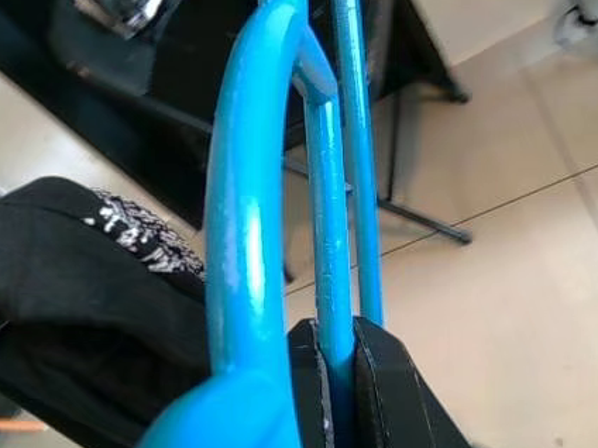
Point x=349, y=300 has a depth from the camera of 91 mm.
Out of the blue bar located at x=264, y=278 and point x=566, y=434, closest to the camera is the blue bar located at x=264, y=278.
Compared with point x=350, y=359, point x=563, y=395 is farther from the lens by 743 mm.
